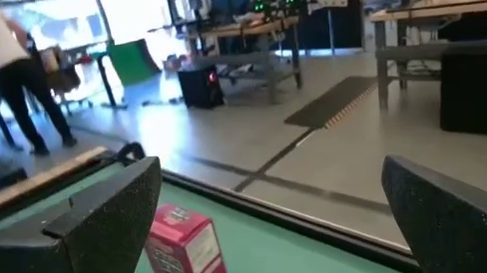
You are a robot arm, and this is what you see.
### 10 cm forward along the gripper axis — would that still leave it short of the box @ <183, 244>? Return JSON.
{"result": true}

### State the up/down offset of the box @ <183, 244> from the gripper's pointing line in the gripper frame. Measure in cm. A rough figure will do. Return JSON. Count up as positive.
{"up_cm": -16}

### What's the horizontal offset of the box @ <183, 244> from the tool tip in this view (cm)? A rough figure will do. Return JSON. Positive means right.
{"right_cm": -7}

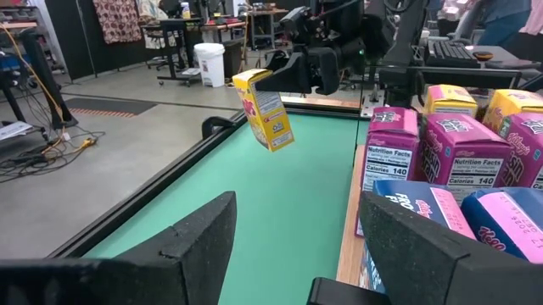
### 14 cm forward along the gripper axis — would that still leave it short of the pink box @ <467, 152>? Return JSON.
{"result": false}

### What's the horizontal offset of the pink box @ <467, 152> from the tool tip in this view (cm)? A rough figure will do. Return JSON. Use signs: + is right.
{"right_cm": 14}

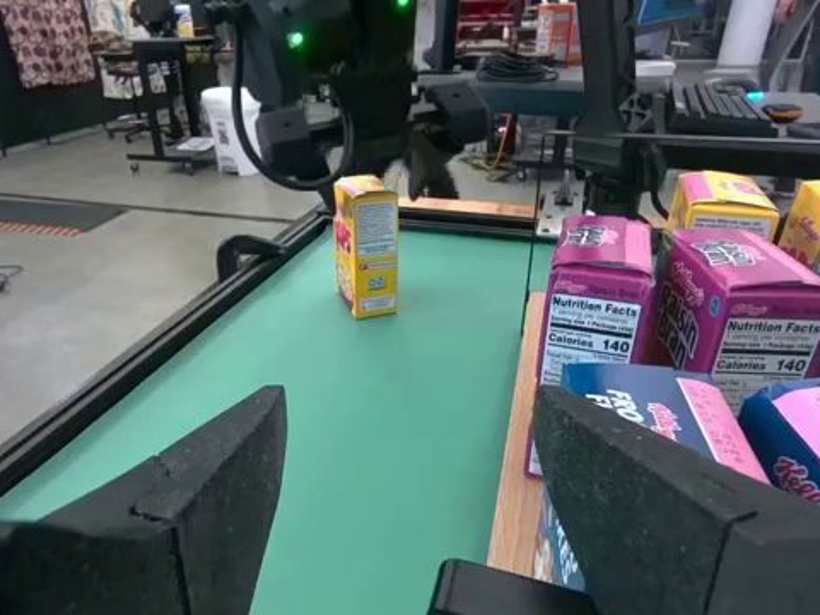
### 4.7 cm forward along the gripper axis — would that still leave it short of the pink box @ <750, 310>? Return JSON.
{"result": true}

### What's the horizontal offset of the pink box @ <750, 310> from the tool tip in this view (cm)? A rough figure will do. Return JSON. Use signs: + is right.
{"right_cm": 14}

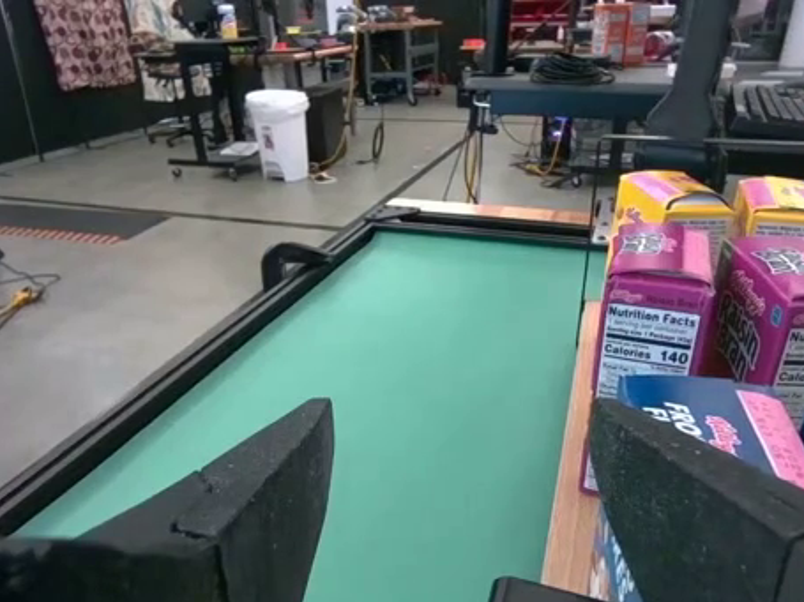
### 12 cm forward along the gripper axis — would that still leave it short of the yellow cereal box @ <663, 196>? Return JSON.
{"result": true}

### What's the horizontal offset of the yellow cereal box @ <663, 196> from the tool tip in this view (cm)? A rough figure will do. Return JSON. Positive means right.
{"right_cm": 12}

